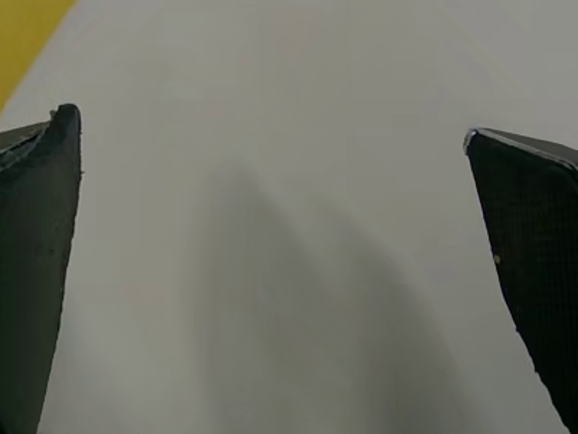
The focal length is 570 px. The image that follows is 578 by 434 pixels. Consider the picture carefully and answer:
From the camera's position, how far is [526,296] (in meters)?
0.08

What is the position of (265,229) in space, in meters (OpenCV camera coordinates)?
(-0.006, 0.003, 0.138)

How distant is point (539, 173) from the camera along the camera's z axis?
79 millimetres

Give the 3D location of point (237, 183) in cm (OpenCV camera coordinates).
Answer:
(-1.3, -0.9, 14.5)

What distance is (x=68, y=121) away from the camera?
9.0 cm

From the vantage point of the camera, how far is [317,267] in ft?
0.42

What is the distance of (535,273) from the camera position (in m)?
0.08

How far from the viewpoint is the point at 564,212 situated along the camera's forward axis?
2.89 inches

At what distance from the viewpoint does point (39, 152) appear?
7.5 cm

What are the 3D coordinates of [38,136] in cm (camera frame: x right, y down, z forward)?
(-3.6, -1.2, 8.0)

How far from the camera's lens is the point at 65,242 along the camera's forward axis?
86mm

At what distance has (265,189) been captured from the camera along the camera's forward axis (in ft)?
0.47
